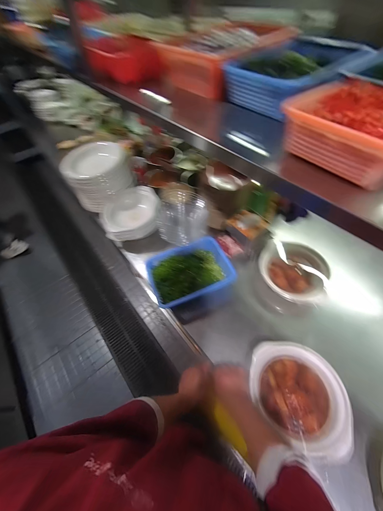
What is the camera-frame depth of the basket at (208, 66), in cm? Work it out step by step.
Edges: (163, 66), (296, 34)
True size parallel to the image plane ≈ 39.9 cm
Size in pixels = sqrt((296 - 163)^2 + (66 - 34)^2) = 137 px
Focal length ≈ 200 px
Distance = focal length * true size / size in pixels = 200 * 39.9 / 137 = 58.2 cm
